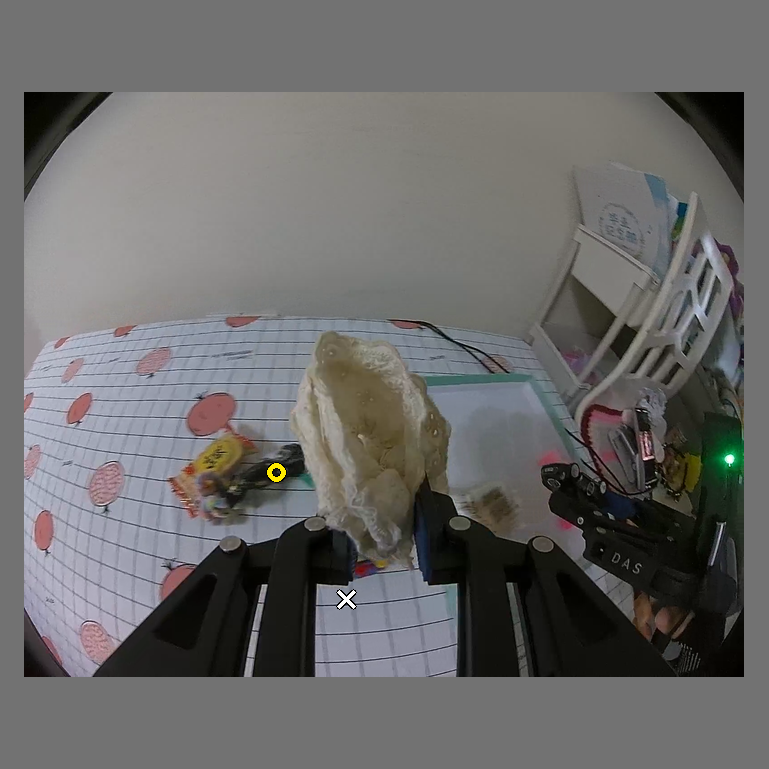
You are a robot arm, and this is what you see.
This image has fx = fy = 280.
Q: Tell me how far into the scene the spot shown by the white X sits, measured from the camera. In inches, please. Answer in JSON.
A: {"answer_in": 7.8}
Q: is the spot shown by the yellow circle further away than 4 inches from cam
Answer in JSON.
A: {"answer": true}
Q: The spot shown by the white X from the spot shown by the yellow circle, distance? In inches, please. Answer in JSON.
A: {"answer_in": 5.2}
